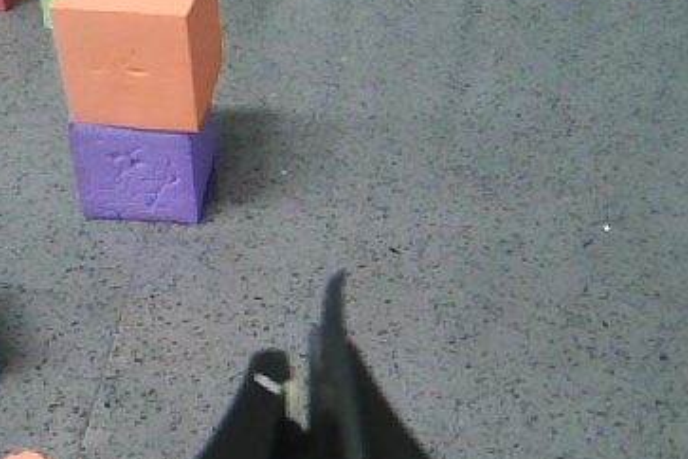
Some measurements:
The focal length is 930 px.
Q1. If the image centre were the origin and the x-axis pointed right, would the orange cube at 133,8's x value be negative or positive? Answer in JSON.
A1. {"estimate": "negative"}

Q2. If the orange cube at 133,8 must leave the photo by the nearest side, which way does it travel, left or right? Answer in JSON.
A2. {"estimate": "left"}

